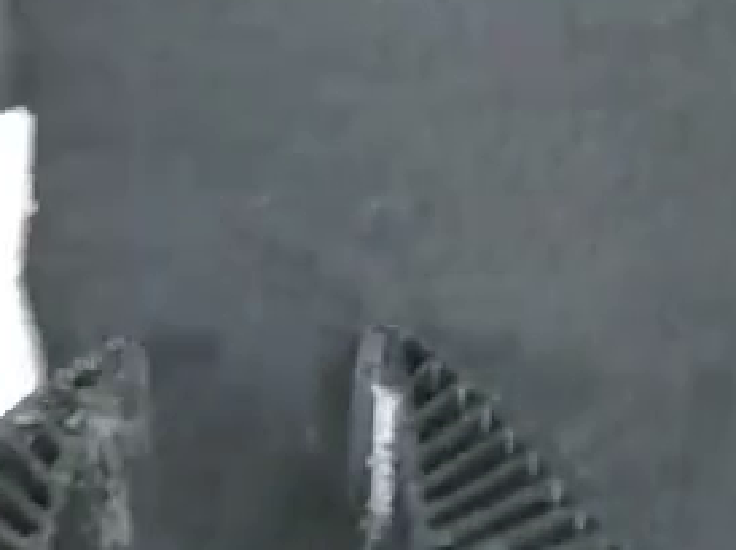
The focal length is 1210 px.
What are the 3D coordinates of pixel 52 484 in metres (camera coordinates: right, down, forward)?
(-0.027, 0.018, 0.104)

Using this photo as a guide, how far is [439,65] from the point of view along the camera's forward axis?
120 millimetres

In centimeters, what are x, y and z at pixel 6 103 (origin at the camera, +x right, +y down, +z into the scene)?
(-3.5, -1.7, 11.5)

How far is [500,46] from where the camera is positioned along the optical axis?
12.0 centimetres

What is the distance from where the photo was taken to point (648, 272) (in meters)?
0.130

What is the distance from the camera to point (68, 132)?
0.384ft

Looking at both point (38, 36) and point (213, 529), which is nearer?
point (38, 36)

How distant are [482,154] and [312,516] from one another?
45mm

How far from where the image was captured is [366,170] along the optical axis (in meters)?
0.122

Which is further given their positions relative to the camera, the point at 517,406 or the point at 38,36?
the point at 517,406

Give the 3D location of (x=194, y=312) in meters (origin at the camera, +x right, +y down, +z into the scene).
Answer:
(-0.018, 0.004, 0.125)

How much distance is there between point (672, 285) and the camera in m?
0.131

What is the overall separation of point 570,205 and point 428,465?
0.034 m

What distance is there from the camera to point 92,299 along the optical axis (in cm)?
12.3

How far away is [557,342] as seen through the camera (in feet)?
0.432

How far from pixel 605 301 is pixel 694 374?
1.4 cm

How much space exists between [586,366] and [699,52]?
0.035m

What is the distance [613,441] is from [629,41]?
0.146 feet

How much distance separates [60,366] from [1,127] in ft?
0.085

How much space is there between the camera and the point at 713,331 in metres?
0.134
